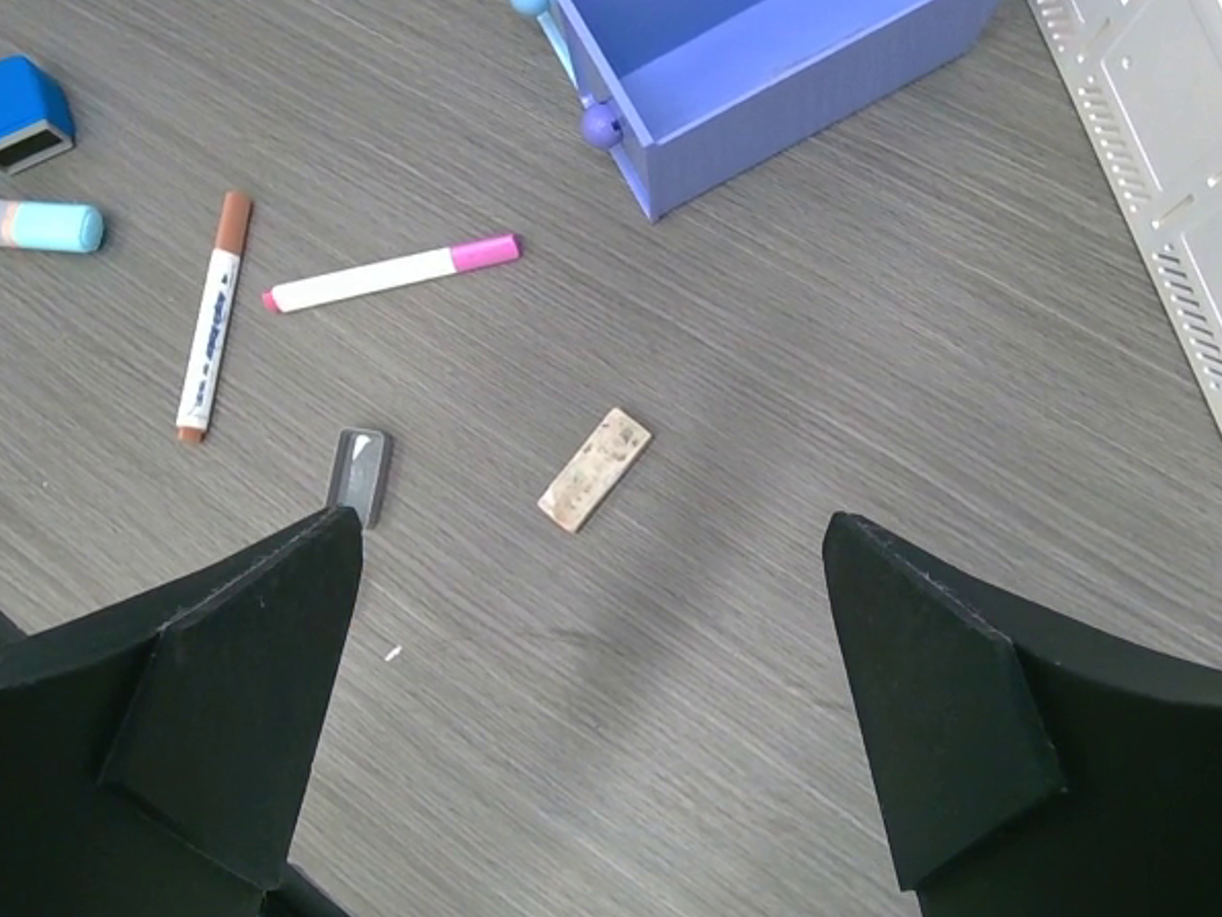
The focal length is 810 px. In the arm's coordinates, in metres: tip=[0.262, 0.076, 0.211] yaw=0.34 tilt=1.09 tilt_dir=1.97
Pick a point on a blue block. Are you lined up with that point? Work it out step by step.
Blue block: pixel (15, 107)
Going straight down, the gripper lands at: (647, 571)
Offset right in the image ≈ -0.314 m
Offset up in the image ≈ 0.225 m
Image right, in the arm's axes = (cos(yaw), sin(yaw)) = (cos(0.34), sin(0.34)) = (0.943, 0.333)
Image up, in the arm's axes = (-sin(yaw), cos(yaw)) = (-0.333, 0.943)
Move = offset right × image right + offset up × image up = -0.314 × (0.943, 0.333) + 0.225 × (-0.333, 0.943) = (-0.371, 0.108) m
Goal = tip + move = (0.262, 0.076) + (-0.371, 0.108) = (-0.109, 0.184) m
Length of the move = √((-0.371)² + 0.108²) = 0.386 m
Lined up (within 0.02 m)? 0.386 ≥ 0.02, so no
